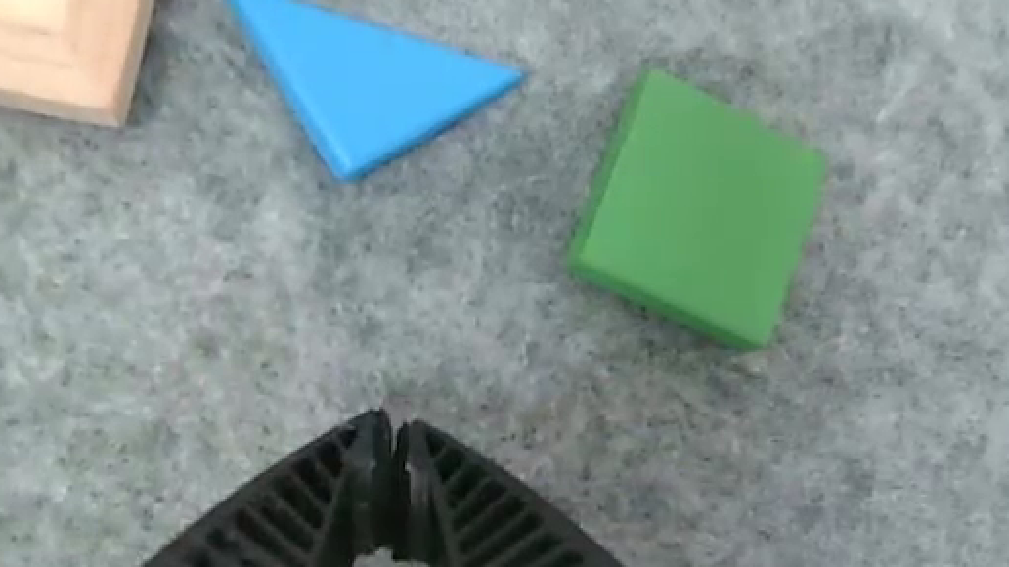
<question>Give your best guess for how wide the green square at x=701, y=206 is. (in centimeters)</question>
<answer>3.6 cm.</answer>
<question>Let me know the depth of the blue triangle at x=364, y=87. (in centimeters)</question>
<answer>13.5 cm.</answer>
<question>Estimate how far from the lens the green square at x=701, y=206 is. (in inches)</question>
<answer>5.6 in.</answer>
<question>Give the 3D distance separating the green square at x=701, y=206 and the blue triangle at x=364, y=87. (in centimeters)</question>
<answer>5.7 cm.</answer>
